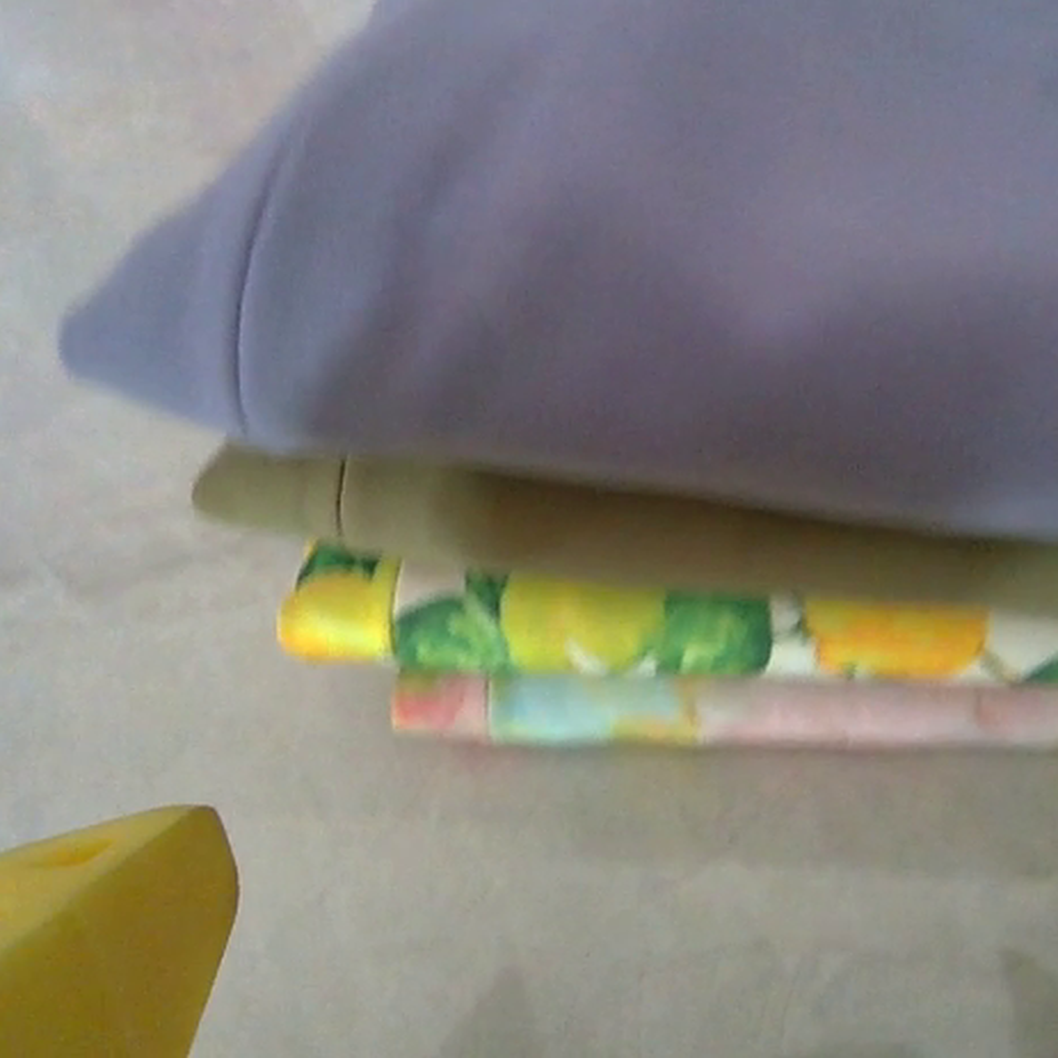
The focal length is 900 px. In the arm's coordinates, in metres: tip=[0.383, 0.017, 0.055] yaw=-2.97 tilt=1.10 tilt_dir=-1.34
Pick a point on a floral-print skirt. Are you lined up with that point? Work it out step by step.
Floral-print skirt: at (700, 636)
Going straight down, the gripper lands at: (714, 940)
Gap right in the image ~ 0.002 m
Gap up in the image ~ 0.031 m
Image right, in the arm's axes = (cos(yaw), sin(yaw)) = (cos(-2.97), sin(-2.97)) = (-0.985, -0.171)
Image up, in the arm's axes = (-sin(yaw), cos(yaw)) = (0.171, -0.985)
Move = gap right * image right + gap up * image up = 0.002 * (-0.985, -0.171) + 0.031 * (0.171, -0.985) = (0.003, -0.031) m
Goal = tip + move = (0.383, 0.017) + (0.003, -0.031) = (0.386, -0.014) m
Length of the move = sqrt(0.003**2 + (-0.031)**2) = 0.031 m
Lined up (within 0.02 m)? 0.031 >= 0.02, so no
